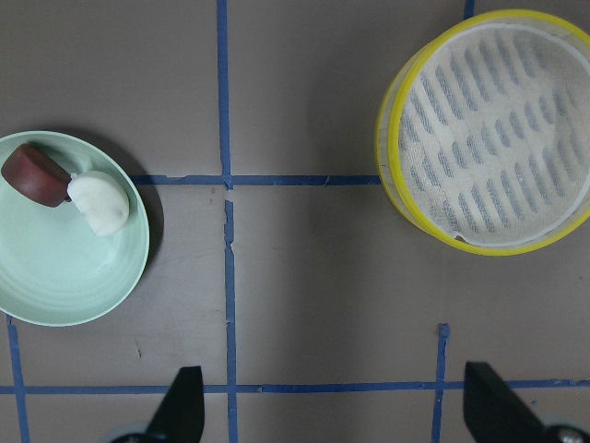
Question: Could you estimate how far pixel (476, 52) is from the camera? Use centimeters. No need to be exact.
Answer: Relative to the camera, pixel (476, 52) sits at a depth of 41 cm.

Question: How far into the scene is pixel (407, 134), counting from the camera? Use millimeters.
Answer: Looking through the camera, pixel (407, 134) is about 419 mm away.

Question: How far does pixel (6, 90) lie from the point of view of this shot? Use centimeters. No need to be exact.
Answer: Along the camera's viewing axis, pixel (6, 90) is 43 cm out.

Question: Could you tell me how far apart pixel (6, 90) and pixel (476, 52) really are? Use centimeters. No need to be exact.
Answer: From pixel (6, 90) to pixel (476, 52) it is 47 cm.

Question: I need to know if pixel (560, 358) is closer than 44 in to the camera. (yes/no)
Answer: yes

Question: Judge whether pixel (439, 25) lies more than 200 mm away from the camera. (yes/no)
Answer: yes

